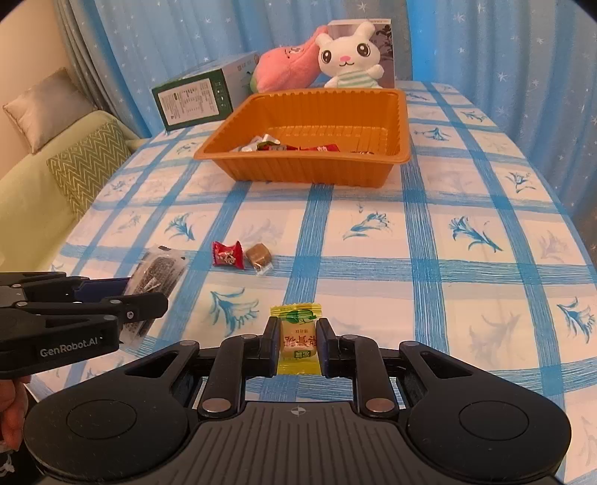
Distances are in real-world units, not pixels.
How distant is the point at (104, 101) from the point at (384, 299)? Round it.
67 inches
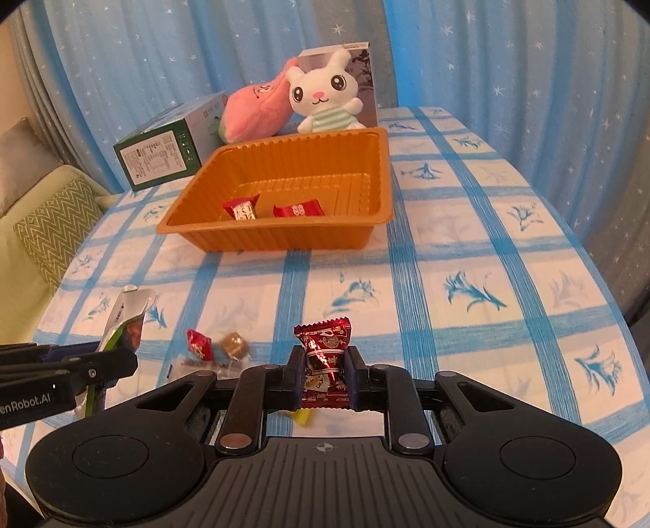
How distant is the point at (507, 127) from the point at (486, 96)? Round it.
4 inches
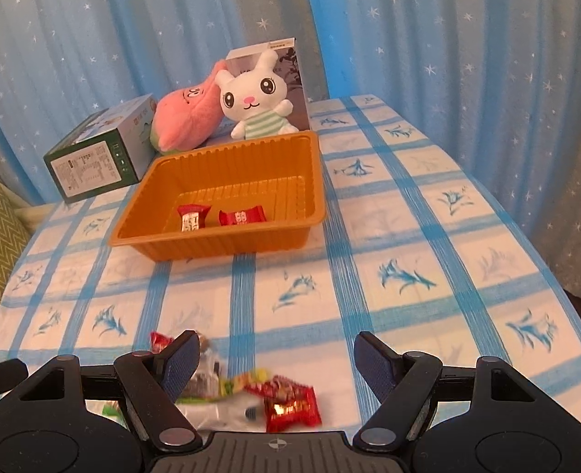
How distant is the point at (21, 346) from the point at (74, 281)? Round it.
5 inches
